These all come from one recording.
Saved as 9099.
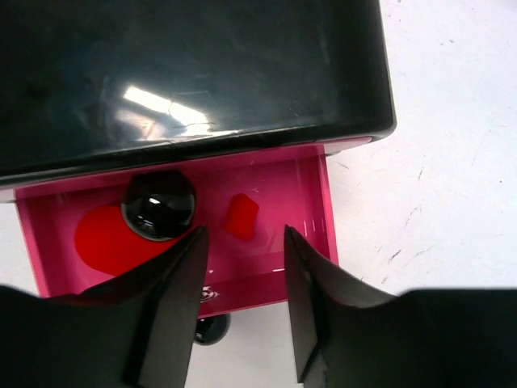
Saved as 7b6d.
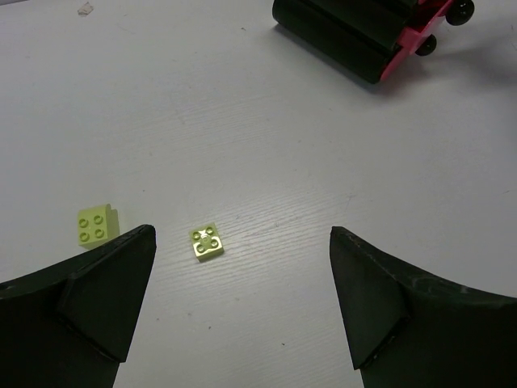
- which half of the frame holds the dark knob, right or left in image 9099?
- Left
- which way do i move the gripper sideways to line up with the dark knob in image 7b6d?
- Right
